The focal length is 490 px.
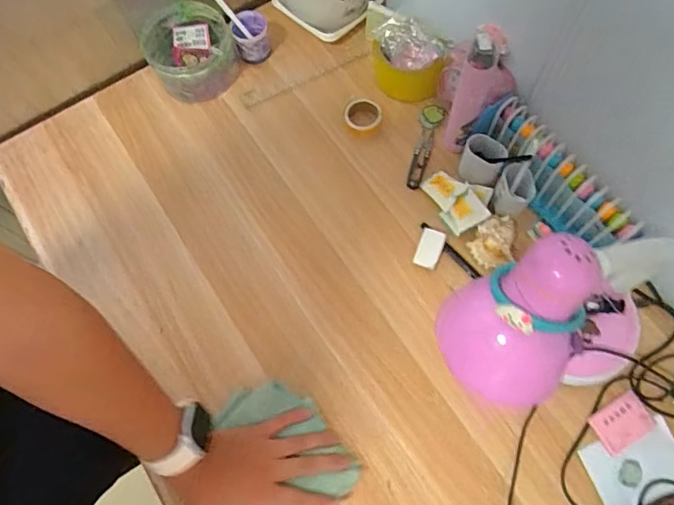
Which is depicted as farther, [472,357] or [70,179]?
[70,179]

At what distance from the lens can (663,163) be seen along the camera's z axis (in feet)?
1.750

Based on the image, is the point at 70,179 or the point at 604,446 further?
the point at 70,179

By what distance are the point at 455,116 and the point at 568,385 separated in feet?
1.147

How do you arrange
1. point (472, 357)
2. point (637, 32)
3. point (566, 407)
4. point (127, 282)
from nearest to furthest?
point (472, 357), point (637, 32), point (566, 407), point (127, 282)

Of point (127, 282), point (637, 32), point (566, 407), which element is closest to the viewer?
point (637, 32)

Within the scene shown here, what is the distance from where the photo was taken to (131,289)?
60.1cm

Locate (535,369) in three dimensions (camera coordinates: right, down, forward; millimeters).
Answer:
(157, 92, 378)

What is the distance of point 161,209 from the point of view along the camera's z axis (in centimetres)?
64.5

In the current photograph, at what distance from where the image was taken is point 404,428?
544mm

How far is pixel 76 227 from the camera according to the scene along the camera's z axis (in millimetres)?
634

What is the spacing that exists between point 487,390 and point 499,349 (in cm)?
3.4

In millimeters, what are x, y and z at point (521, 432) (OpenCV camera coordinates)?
(205, 200, 533)

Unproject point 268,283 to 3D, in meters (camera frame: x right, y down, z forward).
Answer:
(-0.085, 0.038, 0.611)

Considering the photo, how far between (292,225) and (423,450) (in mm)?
313

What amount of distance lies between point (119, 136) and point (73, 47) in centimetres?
12.0

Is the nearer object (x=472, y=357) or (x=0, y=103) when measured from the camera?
(x=472, y=357)

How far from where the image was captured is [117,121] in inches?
27.67

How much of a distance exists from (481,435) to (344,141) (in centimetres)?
41.2

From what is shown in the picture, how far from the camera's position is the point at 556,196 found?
57.3cm

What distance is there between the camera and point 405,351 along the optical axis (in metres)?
0.573

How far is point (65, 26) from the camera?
2.081 ft

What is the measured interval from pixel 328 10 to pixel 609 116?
1.308ft
